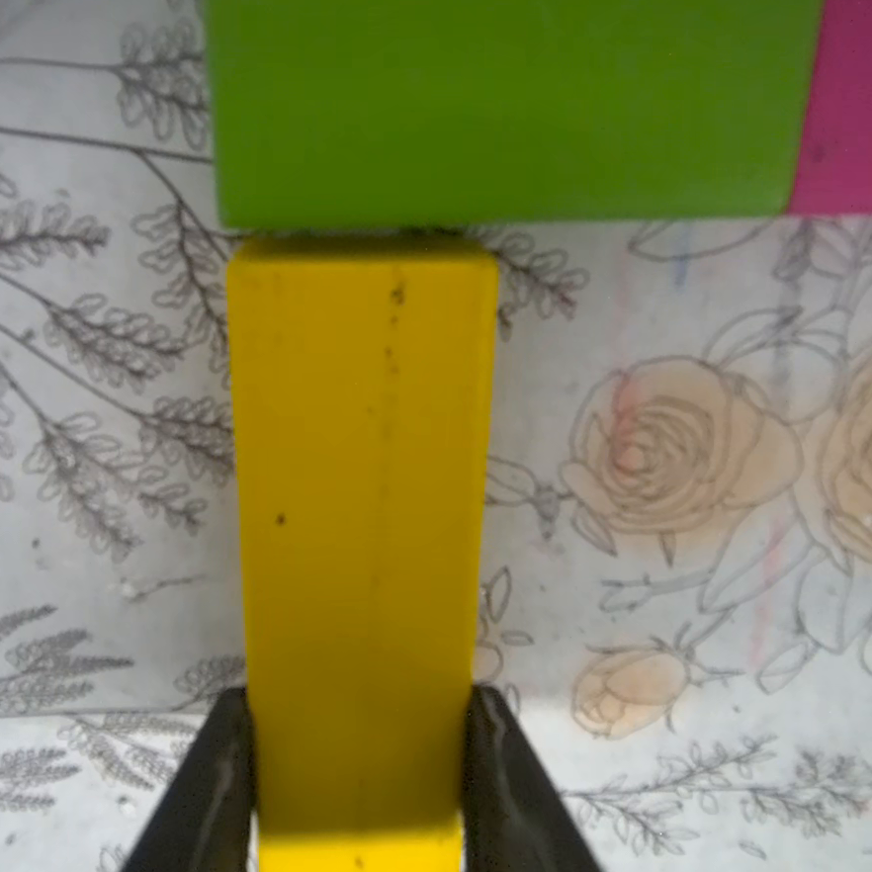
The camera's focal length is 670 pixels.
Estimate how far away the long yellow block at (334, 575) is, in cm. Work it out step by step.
True size ≈ 2.8 cm
Edges: (243, 575), (478, 575)
Size in the image = 478 − 243 = 235 px
Distance = focal length × true size / size in the image = 670 × 2.8 / 235 = 8.0 cm
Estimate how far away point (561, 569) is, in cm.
10.0
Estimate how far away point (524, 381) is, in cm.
9.1
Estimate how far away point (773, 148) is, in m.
0.070
